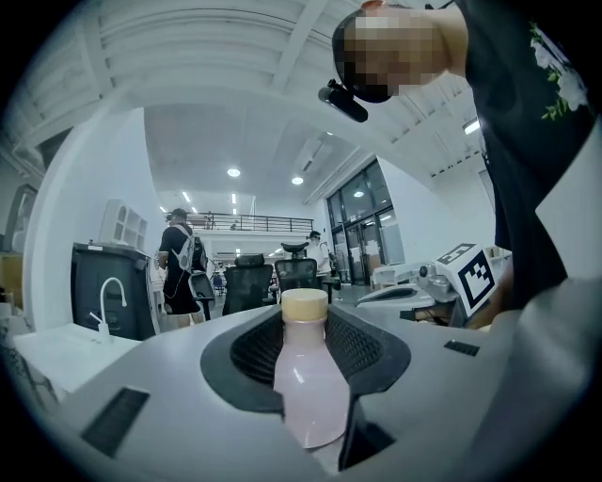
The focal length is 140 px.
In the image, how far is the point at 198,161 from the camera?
5153mm

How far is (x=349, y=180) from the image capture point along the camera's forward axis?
647.6 centimetres

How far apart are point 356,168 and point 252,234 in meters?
6.048

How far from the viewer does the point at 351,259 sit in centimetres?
631.5

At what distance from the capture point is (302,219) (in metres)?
8.598

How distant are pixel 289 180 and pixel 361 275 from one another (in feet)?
19.872

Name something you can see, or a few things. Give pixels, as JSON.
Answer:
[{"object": "short cream cylindrical cap", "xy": [306, 304]}, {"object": "bottle", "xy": [306, 382]}, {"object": "thin curved faucet", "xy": [103, 303]}]

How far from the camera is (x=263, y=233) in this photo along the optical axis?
24.615 feet

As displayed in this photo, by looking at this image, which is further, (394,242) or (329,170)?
(329,170)

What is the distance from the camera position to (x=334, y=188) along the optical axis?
7.138 metres

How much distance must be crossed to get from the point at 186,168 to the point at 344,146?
295.34 inches

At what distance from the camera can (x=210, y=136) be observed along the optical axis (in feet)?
13.874

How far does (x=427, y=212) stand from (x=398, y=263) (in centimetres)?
195.8

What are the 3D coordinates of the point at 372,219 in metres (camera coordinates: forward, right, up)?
(5.387, 2.922, 0.693)

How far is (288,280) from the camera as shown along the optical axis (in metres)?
1.817

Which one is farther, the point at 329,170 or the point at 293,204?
the point at 293,204

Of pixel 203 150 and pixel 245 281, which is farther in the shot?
pixel 203 150

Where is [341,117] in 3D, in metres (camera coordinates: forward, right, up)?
(1.392, 0.509, 1.475)
